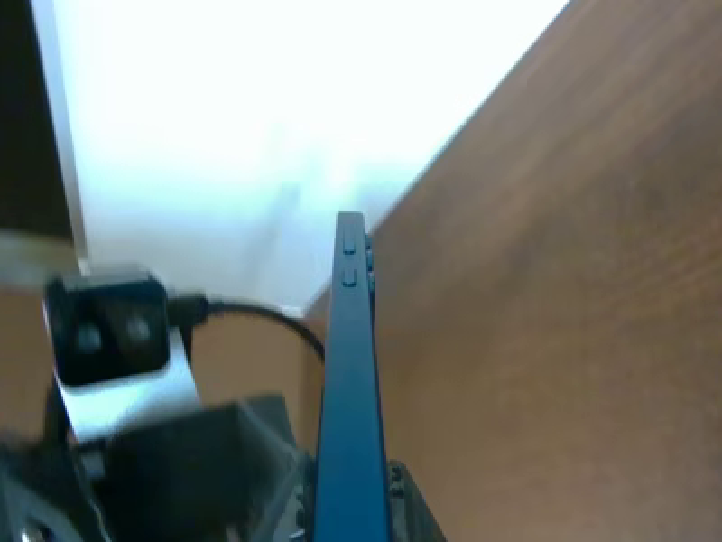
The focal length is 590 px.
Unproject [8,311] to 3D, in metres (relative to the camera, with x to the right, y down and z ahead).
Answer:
(-0.625, 0.072, 1.032)

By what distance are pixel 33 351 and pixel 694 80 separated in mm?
1044

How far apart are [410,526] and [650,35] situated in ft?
1.216

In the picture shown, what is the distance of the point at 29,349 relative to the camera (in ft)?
3.292

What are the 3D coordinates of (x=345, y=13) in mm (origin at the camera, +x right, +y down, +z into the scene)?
(-12, -199, 452)

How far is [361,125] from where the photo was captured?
1.902 feet

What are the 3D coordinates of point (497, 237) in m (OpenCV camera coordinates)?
(0.113, -0.028, 0.487)

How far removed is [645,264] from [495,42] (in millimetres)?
238

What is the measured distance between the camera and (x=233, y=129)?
1.917 ft

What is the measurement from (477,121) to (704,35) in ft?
0.799

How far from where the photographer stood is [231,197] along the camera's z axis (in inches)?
27.85

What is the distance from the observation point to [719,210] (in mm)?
291

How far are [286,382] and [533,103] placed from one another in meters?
0.707

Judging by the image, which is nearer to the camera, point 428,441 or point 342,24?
point 342,24

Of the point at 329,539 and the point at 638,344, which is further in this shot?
the point at 638,344

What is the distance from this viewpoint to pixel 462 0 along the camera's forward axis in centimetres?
43.8

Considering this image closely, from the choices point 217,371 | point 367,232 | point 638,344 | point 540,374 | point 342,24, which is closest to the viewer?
point 638,344

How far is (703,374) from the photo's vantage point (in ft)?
0.942

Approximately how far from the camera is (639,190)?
34.4 centimetres

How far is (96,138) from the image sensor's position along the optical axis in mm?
599

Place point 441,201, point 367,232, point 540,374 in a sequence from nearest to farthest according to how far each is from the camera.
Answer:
point 540,374, point 441,201, point 367,232

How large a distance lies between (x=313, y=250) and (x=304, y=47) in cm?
39.0
